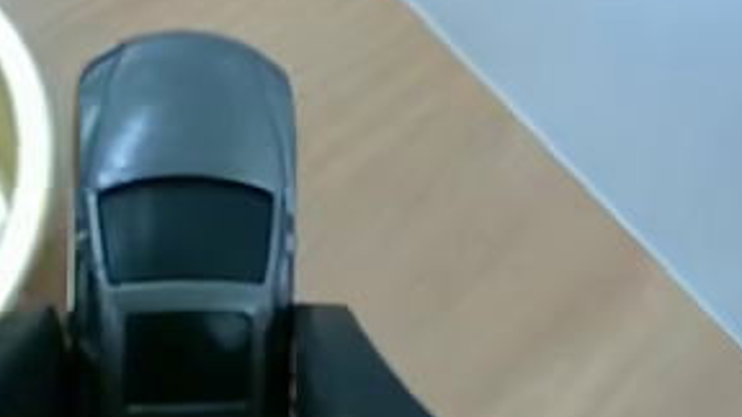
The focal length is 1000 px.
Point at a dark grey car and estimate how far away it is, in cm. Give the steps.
Position in the image: (186, 299)
Endpoints: (73, 319), (289, 325)
Span in pixels = √((289 − 73)² + (325 − 319)²) = 216 px
Actual span ≈ 2.4 cm
Distance from the camera = focal length × actual span / span in pixels = 1000 × 2.4 / 216 = 11.1 cm
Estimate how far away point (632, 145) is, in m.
0.322
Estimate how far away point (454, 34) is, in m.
0.376
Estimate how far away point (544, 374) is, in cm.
32.0
